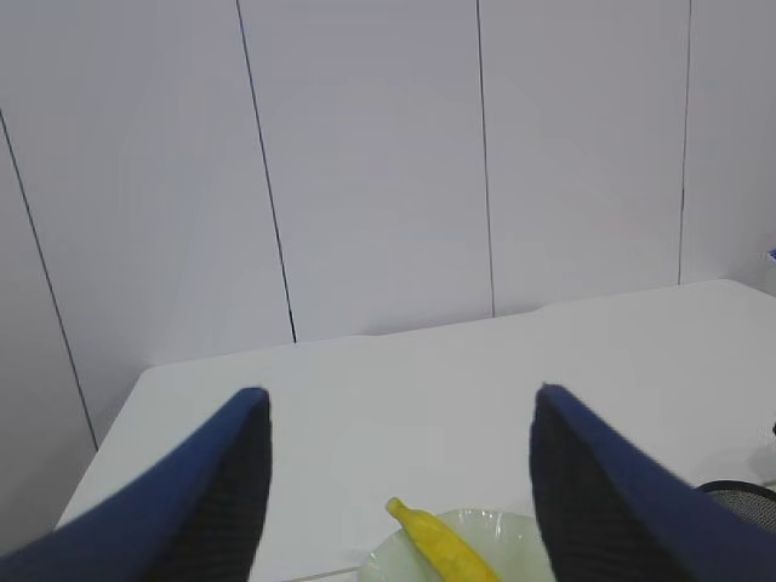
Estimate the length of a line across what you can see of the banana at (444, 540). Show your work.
Actual size ~ 3.5 cm
Edges: (426, 559), (454, 531)
Size in pixels = sqrt((454 - 426)**2 + (559 - 531)**2) = 40 px
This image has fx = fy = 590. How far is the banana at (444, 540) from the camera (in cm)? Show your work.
Depth = focal length * actual size / size in pixels = 590 * 3.5 / 40 = 51.6 cm
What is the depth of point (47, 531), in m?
1.162
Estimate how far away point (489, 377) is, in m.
0.933
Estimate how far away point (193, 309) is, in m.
1.092
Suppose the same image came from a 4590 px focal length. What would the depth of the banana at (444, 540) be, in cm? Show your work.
Depth = focal length * actual size / size in pixels = 4590 * 3.5 / 40 = 401.6 cm
